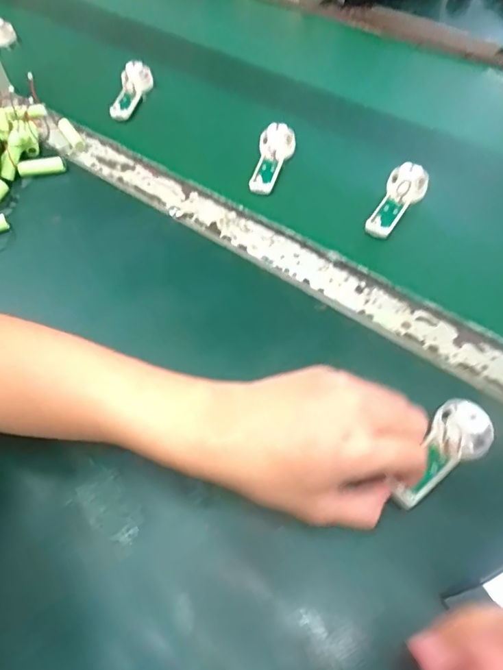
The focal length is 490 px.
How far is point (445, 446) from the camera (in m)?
0.330
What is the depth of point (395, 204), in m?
0.483
